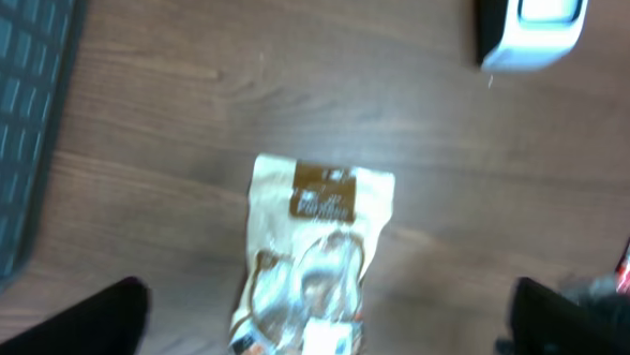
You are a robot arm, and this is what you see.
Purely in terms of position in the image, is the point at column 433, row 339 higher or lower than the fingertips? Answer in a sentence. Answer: In the image, the point at column 433, row 339 appears lower than the fingertips.
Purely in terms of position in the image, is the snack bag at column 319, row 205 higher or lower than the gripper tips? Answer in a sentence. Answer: In the image, the snack bag at column 319, row 205 appears higher than the gripper tips.
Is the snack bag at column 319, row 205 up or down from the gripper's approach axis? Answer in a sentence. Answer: For pointing at the snack bag at column 319, row 205, the required vertical shift in the end effector's frame is down.
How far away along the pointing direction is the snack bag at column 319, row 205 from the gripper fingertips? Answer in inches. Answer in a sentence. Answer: The snack bag at column 319, row 205 lies ahead of the gripper tips, along the gripper axis, by 9.8 inches.
